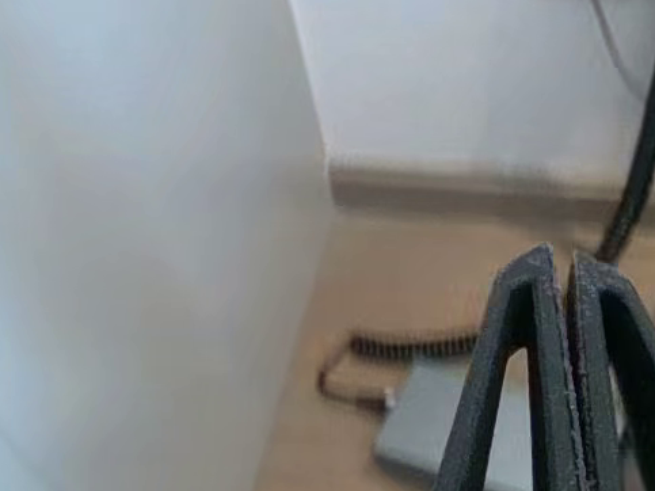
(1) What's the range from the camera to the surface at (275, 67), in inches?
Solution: About 36 inches.
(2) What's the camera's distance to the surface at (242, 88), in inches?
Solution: About 33 inches.
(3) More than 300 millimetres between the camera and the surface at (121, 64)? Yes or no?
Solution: Yes.
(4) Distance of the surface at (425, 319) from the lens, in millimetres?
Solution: About 1073 millimetres.
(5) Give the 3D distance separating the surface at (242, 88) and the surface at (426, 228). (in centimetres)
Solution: About 43 centimetres.
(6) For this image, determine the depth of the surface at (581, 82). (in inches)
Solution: About 36 inches.
